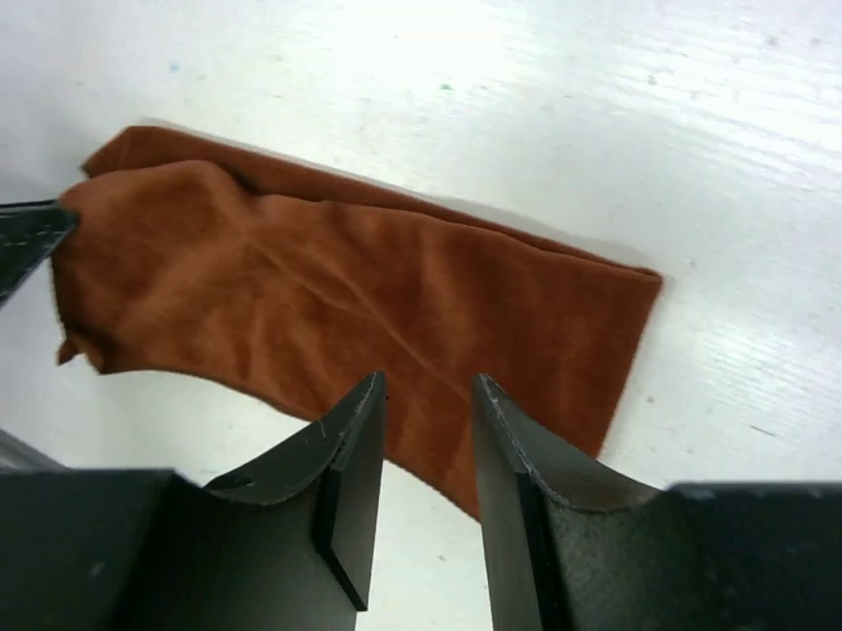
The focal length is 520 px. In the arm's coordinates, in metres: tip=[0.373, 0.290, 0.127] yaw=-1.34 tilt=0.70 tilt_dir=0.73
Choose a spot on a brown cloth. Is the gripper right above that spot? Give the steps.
Brown cloth: at (276, 279)
Spot straight below the gripper: (510, 307)
Error right in the picture ≈ -0.128 m
Error up in the picture ≈ 0.004 m
Picture right, in the arm's axes = (cos(yaw), sin(yaw)) = (cos(-1.34), sin(-1.34)) = (0.229, -0.973)
Picture up, in the arm's axes = (-sin(yaw), cos(yaw)) = (0.973, 0.229)
Move = error right × picture right + error up × picture up = -0.128 × (0.229, -0.973) + 0.004 × (0.973, 0.229) = (-0.025, 0.125) m
Target = tip + move = (0.373, 0.290) + (-0.025, 0.125) = (0.348, 0.415) m
Distance to move = √((-0.025)² + 0.125²) = 0.127 m
Lined up (within 0.02 m)? 0.127 ≥ 0.02, so no
